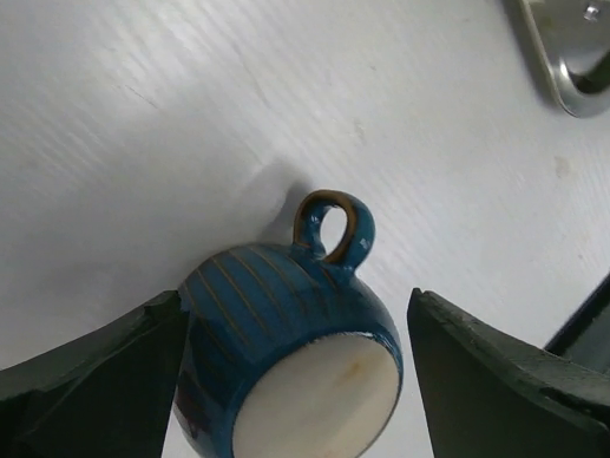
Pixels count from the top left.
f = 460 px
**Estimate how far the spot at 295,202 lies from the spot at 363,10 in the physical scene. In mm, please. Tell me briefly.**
Straight-line distance, the spot at 363,10 to the spot at 295,202: 77 mm.

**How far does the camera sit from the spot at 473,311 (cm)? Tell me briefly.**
Relative to the camera, the spot at 473,311 sits at a depth of 26.7 cm.

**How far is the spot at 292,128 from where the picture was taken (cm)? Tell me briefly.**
From the viewpoint of this photo, the spot at 292,128 is 17.8 cm away.

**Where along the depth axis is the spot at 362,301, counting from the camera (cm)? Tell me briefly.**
The estimated depth of the spot at 362,301 from the camera is 15.6 cm.

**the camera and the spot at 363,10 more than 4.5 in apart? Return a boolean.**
true

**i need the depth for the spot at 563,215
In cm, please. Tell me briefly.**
Relative to the camera, the spot at 563,215 sits at a depth of 27.4 cm.

